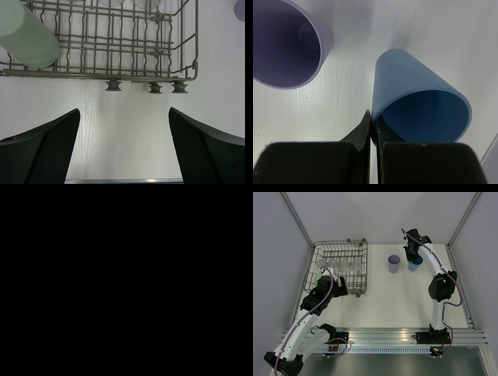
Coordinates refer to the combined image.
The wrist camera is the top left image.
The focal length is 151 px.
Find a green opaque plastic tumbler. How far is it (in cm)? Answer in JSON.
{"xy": [26, 34], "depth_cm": 20.6}
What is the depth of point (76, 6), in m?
0.334
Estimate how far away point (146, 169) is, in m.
0.344
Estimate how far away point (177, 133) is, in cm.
12.1
